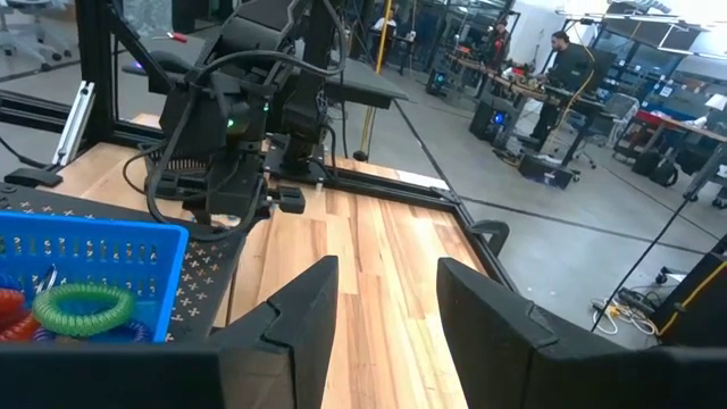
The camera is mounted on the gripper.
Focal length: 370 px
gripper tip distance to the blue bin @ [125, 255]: 20.5 centimeters
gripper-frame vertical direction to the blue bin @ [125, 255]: down
